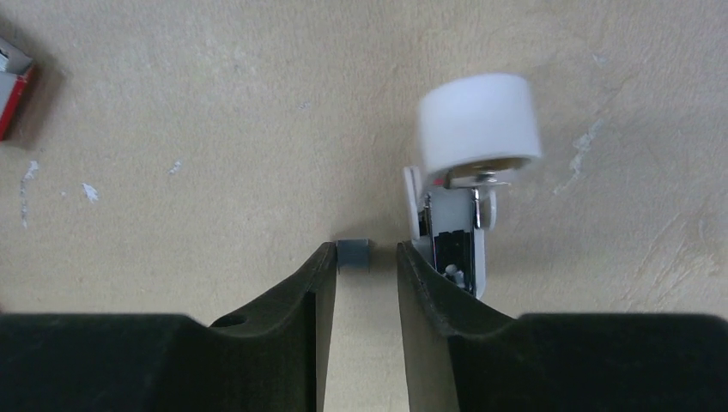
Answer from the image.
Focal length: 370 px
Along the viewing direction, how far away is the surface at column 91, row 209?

14.6cm

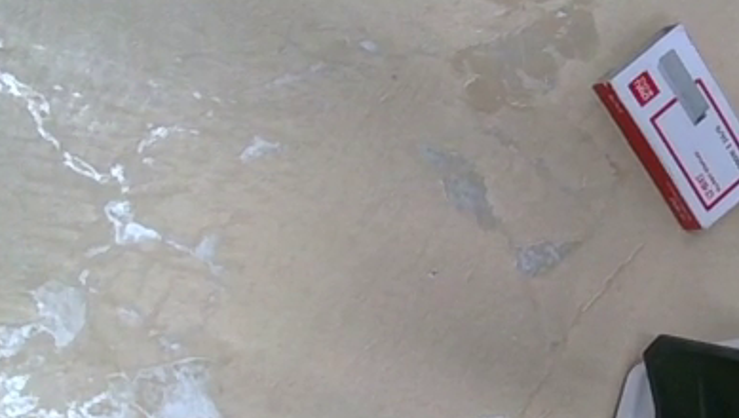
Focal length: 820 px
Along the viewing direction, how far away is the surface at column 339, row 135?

29.0cm

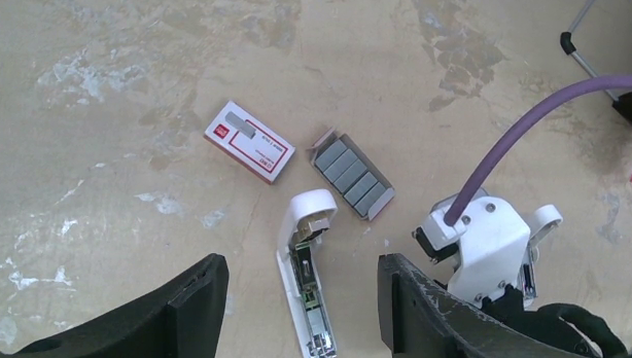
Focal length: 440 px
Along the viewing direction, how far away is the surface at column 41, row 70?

35.2cm

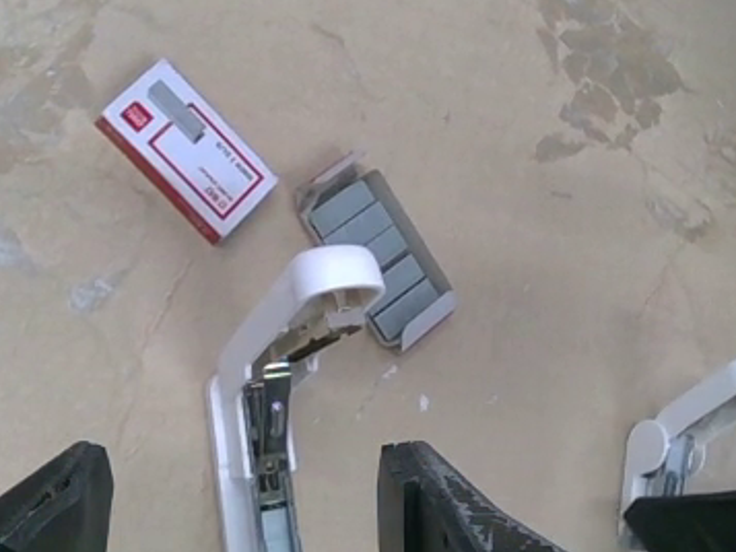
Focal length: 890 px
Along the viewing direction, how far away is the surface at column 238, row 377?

32.9cm

